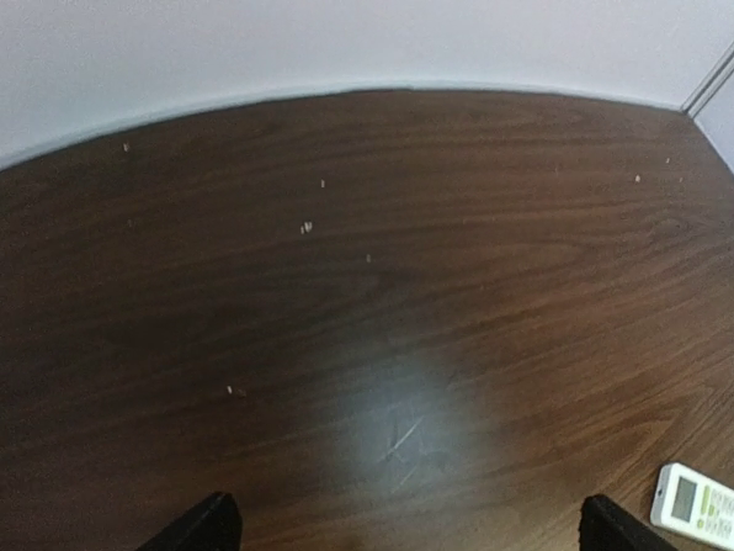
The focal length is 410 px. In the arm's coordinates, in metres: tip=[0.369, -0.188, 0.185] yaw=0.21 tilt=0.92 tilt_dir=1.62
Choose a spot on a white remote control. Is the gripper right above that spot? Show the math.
White remote control: pixel (693, 506)
Going straight down, the gripper lands at: (351, 512)
Gap right in the image ≈ 0.290 m
Gap up in the image ≈ -0.020 m
Image right, in the arm's axes = (cos(yaw), sin(yaw)) = (cos(0.21), sin(0.21)) = (0.978, 0.208)
Image up, in the arm's axes = (-sin(yaw), cos(yaw)) = (-0.208, 0.978)
Move = gap right * image right + gap up * image up = 0.290 * (0.978, 0.208) + (-0.020) * (-0.208, 0.978) = (0.288, 0.041) m
Goal = tip + move = (0.369, -0.188) + (0.288, 0.041) = (0.657, -0.147) m
Length of the move = sqrt(0.288^2 + 0.041^2) = 0.291 m
Lined up (within 0.02 m)? 0.291 >= 0.02, so no
